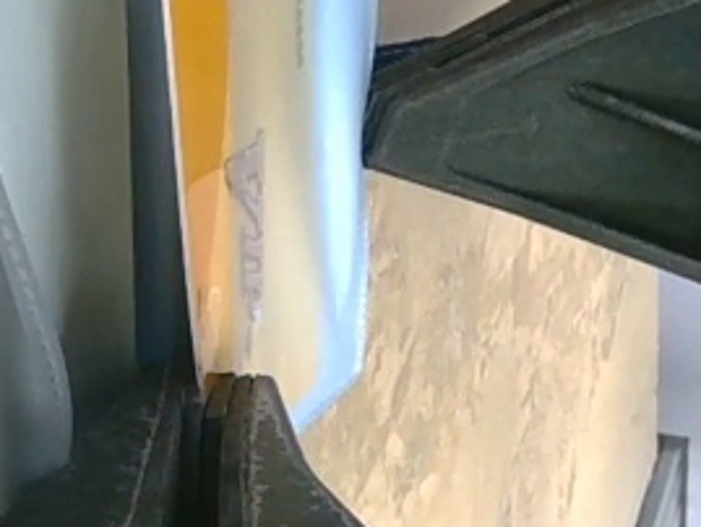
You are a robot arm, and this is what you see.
the spot at (x=42, y=470) distance from lens (centimetres)	11.6
the spot at (x=306, y=79) observed depth (centimetres)	17.0
the spot at (x=183, y=178) z-depth (centimetres)	13.5
